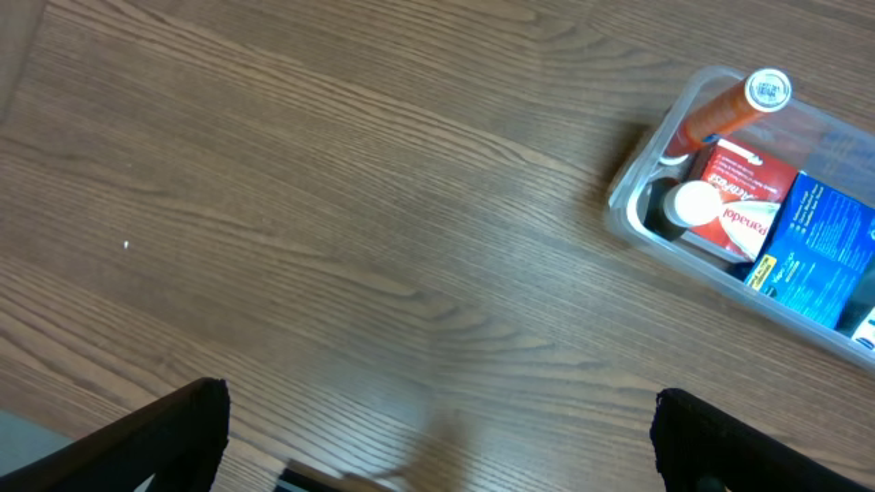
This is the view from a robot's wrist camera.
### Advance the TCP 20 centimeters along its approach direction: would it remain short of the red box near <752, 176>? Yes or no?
Yes

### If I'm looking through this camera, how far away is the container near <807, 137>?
33.3 centimeters

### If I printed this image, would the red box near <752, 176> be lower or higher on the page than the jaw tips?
Higher

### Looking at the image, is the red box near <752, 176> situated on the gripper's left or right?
Right

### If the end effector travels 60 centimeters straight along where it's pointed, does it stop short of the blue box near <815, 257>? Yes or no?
No

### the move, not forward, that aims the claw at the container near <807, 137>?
27.9 centimeters right, 0.1 centimeters up

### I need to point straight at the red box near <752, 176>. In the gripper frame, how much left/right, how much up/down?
26.0 centimeters right, 3.6 centimeters down

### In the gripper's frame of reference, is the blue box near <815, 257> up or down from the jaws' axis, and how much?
9.2 centimeters down

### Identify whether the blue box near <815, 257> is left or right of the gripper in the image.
Right

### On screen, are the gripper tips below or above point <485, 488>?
Above

